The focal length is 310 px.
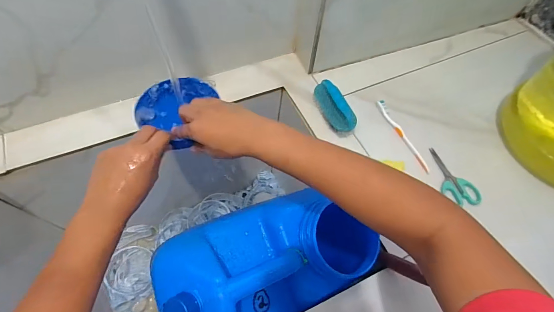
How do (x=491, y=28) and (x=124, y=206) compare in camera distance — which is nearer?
(x=124, y=206)

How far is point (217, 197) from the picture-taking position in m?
0.89

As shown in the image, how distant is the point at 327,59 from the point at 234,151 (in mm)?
380

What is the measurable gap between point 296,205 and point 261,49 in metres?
0.37

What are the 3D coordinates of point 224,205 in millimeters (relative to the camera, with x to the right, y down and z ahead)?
(-151, 141, 886)

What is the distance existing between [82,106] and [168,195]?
0.36 metres

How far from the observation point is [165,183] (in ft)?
2.88

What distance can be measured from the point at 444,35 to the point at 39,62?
815mm

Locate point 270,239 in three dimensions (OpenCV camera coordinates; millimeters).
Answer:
(-10, 125, 464)

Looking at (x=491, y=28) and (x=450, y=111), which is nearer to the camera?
(x=450, y=111)

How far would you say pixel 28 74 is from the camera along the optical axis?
491mm

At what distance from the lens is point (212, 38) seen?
0.60m

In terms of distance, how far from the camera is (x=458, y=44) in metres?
0.72

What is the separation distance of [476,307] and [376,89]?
496mm

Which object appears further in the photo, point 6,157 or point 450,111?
point 450,111

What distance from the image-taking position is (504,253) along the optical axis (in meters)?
0.26

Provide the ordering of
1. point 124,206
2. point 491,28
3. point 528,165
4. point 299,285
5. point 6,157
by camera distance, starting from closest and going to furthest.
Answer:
point 124,206, point 299,285, point 6,157, point 528,165, point 491,28

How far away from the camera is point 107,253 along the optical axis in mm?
324

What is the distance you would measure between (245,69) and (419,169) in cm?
40.8

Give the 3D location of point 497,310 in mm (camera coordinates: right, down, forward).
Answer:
(148, 104, 208)

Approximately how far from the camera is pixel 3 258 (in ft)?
1.72

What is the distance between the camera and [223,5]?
21.90 inches

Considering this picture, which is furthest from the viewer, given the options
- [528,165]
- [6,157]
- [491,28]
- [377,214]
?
[491,28]
